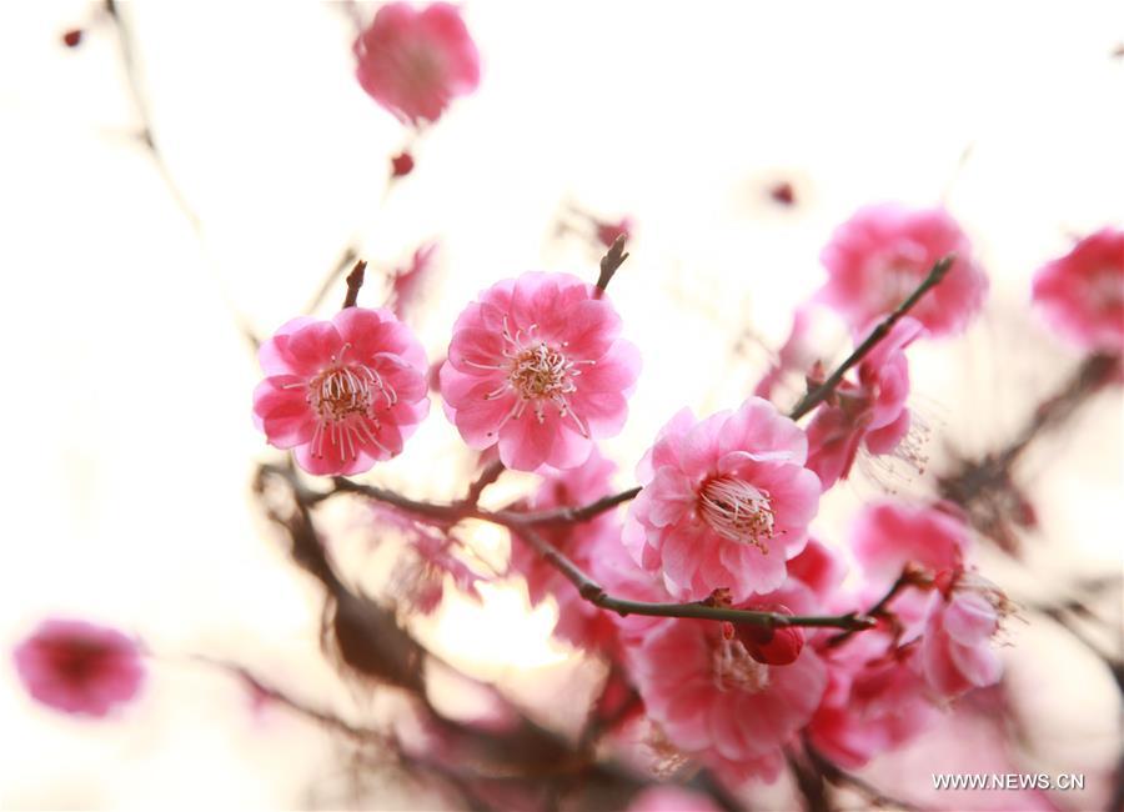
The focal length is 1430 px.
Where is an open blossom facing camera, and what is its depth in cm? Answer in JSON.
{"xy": [722, 502], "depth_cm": 18.9}
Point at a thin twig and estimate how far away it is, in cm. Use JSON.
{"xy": [872, 339], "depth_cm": 18.7}
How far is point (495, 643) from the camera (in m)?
0.252
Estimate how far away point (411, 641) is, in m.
0.252
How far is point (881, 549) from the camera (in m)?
0.263
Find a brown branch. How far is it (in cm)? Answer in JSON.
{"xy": [678, 610], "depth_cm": 17.2}
